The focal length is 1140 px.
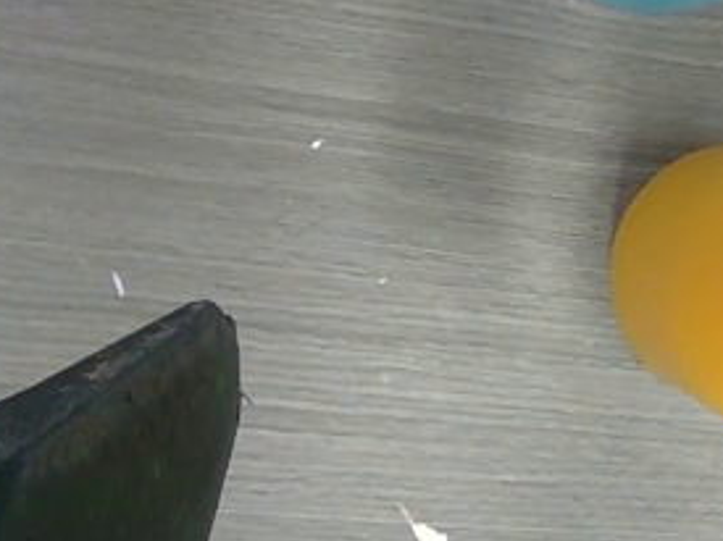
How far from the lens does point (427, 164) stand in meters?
0.343

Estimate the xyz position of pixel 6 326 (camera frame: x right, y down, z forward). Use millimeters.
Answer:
(-98, 15, 346)

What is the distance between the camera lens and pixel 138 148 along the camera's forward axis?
1.113 ft

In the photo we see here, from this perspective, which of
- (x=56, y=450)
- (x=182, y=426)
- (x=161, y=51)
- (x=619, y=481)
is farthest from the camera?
(x=619, y=481)

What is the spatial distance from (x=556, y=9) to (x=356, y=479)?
0.156 m

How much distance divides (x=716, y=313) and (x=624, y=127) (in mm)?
82

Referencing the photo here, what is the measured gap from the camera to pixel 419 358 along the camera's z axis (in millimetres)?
352

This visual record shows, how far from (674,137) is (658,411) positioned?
0.289 feet

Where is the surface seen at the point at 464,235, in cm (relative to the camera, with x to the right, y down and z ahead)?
(3.2, -1.1, 34.7)

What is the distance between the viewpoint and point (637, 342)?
1.124 ft

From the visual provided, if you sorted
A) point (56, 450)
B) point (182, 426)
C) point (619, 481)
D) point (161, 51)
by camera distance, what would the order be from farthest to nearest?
point (619, 481)
point (161, 51)
point (182, 426)
point (56, 450)

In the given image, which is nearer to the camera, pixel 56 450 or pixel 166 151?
pixel 56 450

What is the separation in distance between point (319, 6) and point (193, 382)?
0.216m

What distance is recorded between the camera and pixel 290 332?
0.349 meters

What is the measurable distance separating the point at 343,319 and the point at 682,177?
0.361 feet

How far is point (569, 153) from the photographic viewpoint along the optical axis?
1.130ft

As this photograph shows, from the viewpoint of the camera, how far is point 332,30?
0.336 m

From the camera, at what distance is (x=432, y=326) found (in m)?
0.351

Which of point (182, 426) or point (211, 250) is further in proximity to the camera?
point (211, 250)

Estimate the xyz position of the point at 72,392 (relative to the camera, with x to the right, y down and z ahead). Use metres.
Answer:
(-0.027, 0.011, 0.117)

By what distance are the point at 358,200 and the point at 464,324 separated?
5.0 cm

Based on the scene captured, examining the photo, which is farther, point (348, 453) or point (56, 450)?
point (348, 453)

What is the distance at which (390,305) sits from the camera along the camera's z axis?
13.76 inches
